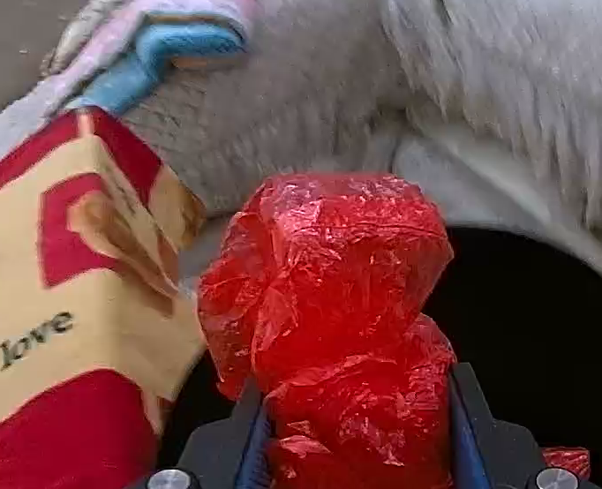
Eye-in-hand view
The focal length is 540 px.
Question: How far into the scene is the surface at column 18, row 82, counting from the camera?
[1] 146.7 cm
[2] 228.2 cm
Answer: 1

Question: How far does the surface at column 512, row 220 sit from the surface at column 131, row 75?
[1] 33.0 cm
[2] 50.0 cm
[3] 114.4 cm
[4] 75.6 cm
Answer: 4

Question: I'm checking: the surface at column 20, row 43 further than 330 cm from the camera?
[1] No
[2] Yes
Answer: 1

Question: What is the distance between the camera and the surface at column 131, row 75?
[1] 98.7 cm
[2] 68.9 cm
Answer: 1

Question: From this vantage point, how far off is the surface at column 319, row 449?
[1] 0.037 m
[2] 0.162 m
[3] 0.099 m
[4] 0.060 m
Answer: 3

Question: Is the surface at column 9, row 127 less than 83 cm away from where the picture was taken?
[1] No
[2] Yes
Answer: 1

